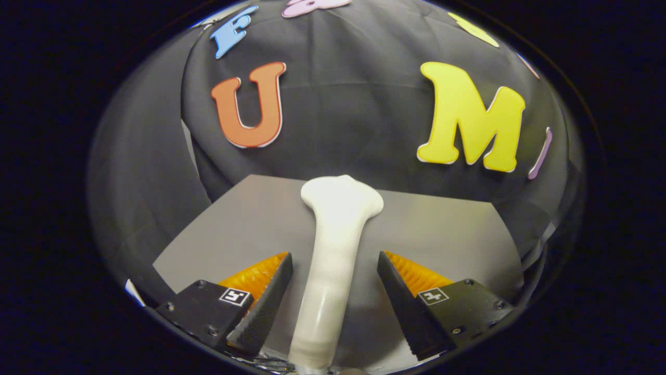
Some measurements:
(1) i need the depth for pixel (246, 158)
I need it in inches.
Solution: 17
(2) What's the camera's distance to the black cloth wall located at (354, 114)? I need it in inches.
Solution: 13
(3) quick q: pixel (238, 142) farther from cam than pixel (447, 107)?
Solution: Yep.
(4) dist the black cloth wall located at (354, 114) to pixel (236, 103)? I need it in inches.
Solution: 12
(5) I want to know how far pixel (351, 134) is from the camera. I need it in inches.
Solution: 14
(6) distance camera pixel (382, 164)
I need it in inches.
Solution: 16
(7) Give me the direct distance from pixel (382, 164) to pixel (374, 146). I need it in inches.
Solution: 2
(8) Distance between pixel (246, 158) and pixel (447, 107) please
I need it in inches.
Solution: 22
